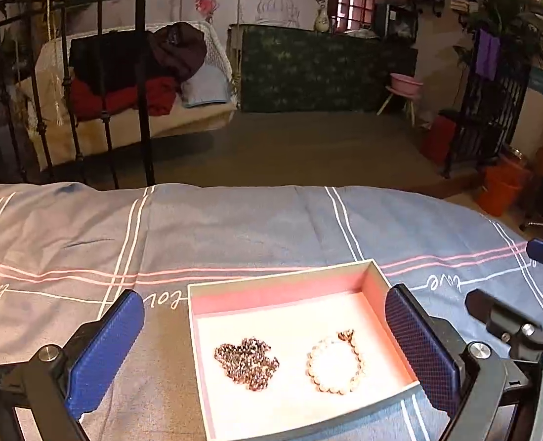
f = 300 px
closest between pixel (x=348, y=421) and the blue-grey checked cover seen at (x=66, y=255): Pixel (x=348, y=421).
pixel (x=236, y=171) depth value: 161.8 cm.
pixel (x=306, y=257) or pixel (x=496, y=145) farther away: Pixel (x=496, y=145).
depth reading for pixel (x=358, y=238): 42.4 cm.
